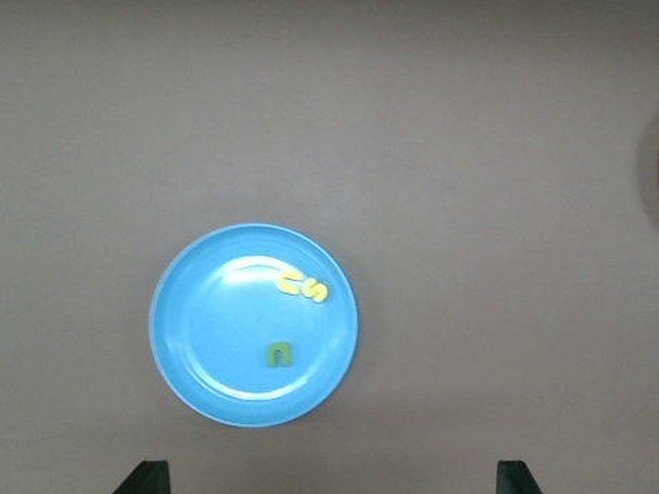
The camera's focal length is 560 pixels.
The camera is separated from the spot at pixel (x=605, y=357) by 57.3 centimetres.
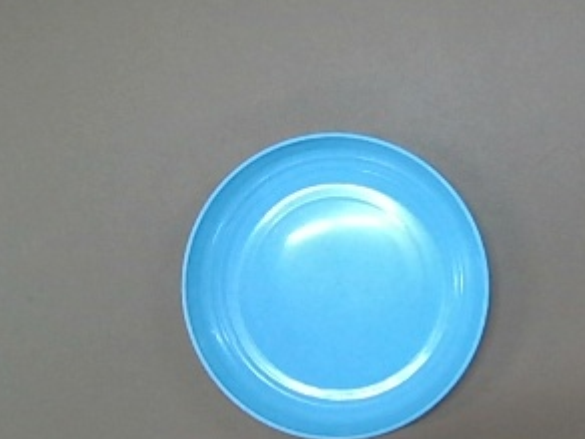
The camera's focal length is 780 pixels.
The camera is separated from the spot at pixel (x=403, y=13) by 51.9 centimetres.
